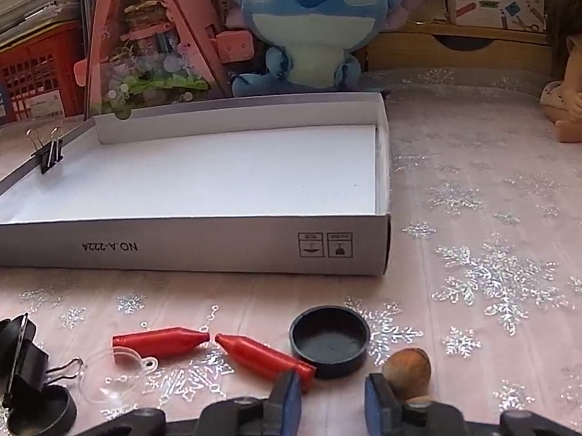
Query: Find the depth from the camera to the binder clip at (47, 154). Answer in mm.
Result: approx. 344 millimeters
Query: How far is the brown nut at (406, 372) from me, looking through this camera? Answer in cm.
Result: approx. 15.7 centimeters
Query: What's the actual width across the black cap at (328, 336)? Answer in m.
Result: approx. 0.033 meters
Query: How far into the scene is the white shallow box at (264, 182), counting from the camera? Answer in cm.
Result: approx. 32.2 centimeters
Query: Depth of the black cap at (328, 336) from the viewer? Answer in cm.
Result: approx. 18.8 centimeters
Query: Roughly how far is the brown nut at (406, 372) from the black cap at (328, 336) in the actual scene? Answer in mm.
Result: approx. 43 millimeters
